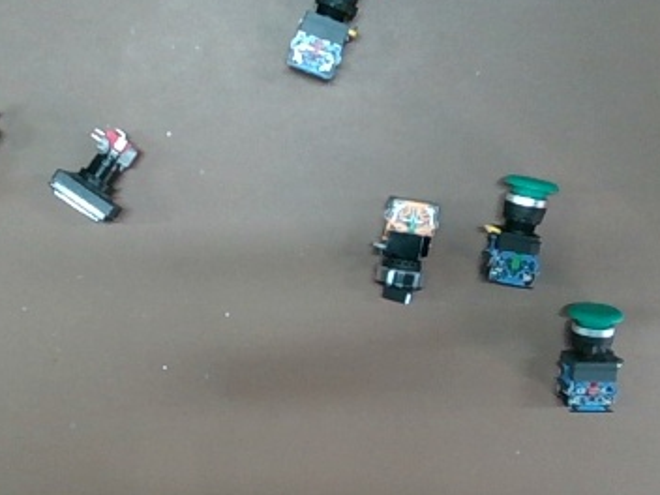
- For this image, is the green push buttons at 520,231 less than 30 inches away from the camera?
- yes
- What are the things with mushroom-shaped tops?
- Green push buttons
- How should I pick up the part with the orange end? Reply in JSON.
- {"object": "part with orange end", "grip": "across the black body", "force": "gentle", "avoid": "pressing on the small protruding parts"}
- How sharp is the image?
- Somewhat soft and low resolution
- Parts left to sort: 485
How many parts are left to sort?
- There are 485 parts left to sort.
